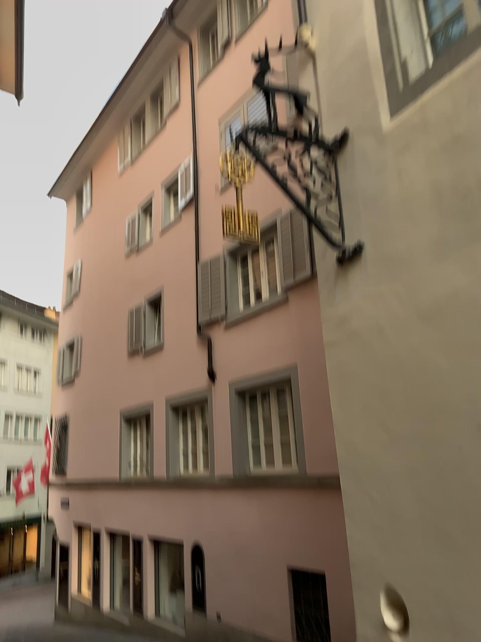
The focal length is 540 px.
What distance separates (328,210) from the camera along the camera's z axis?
4.06 m

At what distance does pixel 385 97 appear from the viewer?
3.58 m

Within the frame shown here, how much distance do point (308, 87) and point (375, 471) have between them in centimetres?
296

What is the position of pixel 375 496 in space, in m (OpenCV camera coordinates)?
(0.86, 1.14, 3.44)

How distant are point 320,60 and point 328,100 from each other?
1.32 ft

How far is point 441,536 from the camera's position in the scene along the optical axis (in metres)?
2.94

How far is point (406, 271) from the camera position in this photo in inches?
130

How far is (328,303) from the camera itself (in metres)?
4.03

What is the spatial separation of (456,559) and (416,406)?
0.83 m

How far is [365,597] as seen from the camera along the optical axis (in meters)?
3.46

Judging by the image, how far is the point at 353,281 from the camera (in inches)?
149

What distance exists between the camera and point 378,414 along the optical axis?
11.4 ft

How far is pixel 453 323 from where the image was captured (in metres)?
2.97

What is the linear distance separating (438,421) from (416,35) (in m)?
2.57

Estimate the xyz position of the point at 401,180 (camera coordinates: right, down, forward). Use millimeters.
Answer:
(1007, -875, 3385)

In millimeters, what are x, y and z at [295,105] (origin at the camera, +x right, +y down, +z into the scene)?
(398, -1571, 3941)
